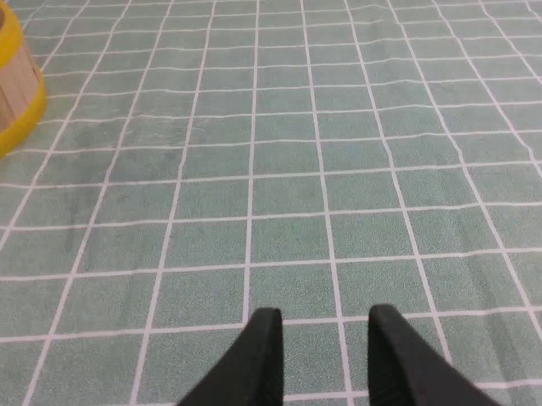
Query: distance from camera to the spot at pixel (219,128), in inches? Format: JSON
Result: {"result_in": 15.4}
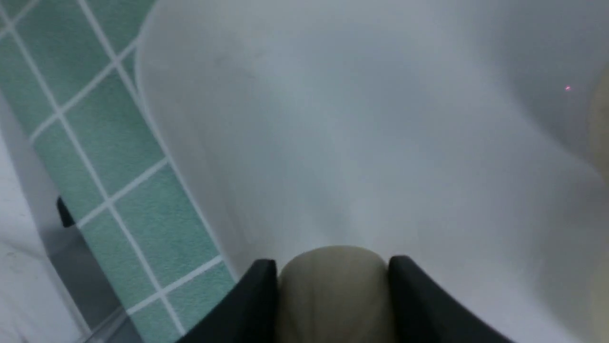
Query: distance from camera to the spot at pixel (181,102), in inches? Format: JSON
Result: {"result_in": 6.8}
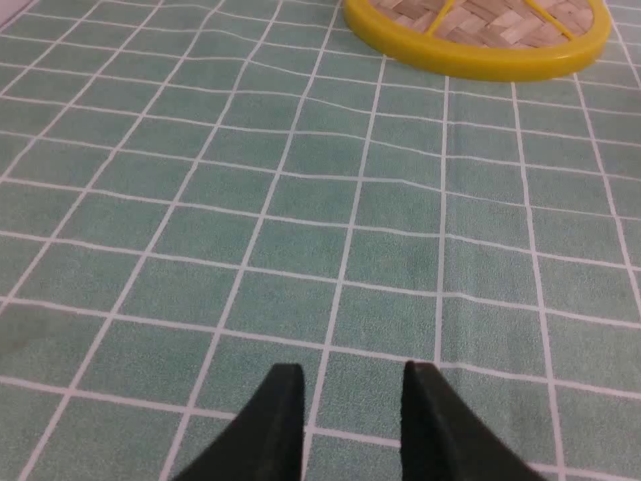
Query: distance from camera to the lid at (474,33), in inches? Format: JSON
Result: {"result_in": 17.3}
